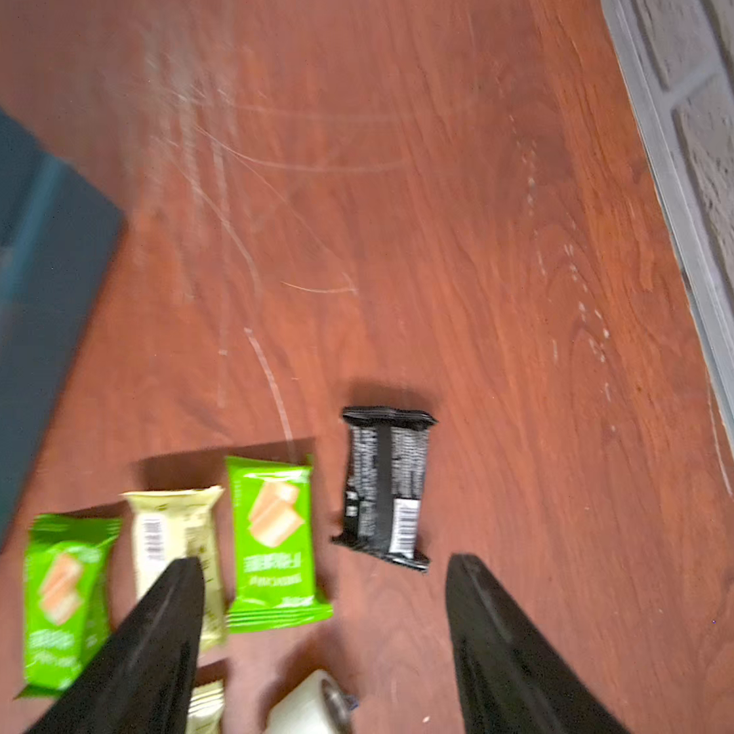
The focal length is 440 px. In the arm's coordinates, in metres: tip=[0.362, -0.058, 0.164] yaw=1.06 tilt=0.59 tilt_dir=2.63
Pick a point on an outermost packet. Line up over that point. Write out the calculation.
Outermost packet: at (389, 486)
Going straight down, the gripper lands at: (334, 469)
Offset right in the picture ≈ 0.028 m
Offset up in the picture ≈ -0.005 m
Picture right, in the arm's axes = (cos(yaw), sin(yaw)) = (cos(1.06), sin(1.06)) = (0.489, 0.872)
Picture up, in the arm's axes = (-sin(yaw), cos(yaw)) = (-0.872, 0.489)
Move = offset right × picture right + offset up × picture up = 0.028 × (0.489, 0.872) + (-0.005) × (-0.872, 0.489) = (0.018, 0.022) m
New position = tip + move = (0.362, -0.058) + (0.018, 0.022) = (0.380, -0.036) m
Distance to move = √(0.018² + 0.022²) = 0.028 m
Lined up before moving (within 0.02 m)? 0.028 ≥ 0.02, so no
